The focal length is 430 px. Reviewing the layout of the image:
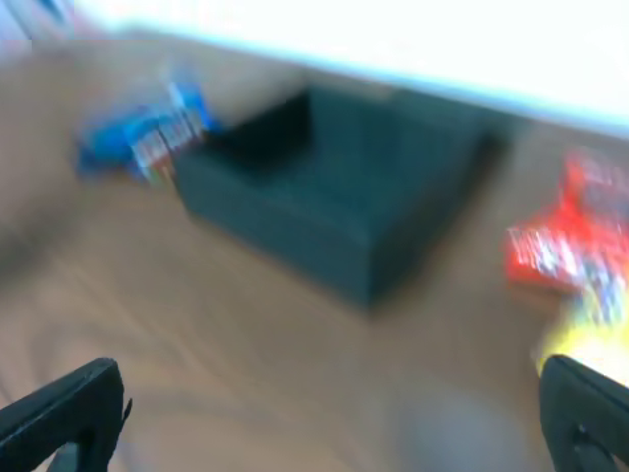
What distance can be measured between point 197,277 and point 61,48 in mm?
666

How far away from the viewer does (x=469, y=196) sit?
0.41 meters

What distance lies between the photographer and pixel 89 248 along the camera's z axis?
1.232ft

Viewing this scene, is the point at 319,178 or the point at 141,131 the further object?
the point at 141,131

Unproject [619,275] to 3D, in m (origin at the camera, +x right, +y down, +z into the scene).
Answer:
(0.223, 0.029, 0.306)

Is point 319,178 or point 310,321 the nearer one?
point 310,321

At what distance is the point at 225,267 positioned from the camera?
1.159 feet

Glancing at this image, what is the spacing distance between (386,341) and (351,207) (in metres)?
0.14

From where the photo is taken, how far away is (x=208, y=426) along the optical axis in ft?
0.84

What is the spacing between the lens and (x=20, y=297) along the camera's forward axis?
1.106 ft

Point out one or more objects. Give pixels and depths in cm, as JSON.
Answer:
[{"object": "white wall", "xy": [501, 52], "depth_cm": 57.9}]

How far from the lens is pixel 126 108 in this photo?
1.903ft

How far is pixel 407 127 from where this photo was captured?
0.39m

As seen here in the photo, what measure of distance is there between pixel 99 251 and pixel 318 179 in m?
0.21

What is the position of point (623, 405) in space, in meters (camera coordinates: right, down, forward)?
(0.051, 0.028, 0.069)

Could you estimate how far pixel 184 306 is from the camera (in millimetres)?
324

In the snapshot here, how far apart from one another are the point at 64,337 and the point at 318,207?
227 millimetres

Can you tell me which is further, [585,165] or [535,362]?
[585,165]
